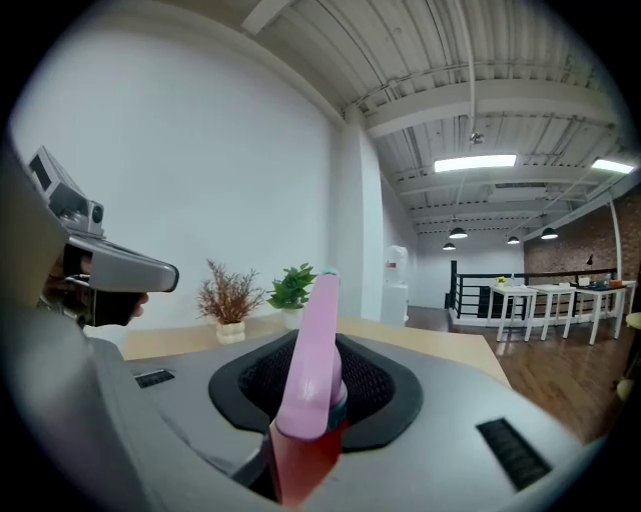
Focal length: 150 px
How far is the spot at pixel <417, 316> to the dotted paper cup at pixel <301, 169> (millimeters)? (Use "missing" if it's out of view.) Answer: missing
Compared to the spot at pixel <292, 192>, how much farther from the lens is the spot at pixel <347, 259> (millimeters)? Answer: Approx. 274 millimeters
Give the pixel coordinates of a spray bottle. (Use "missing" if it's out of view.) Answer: <313, 366>
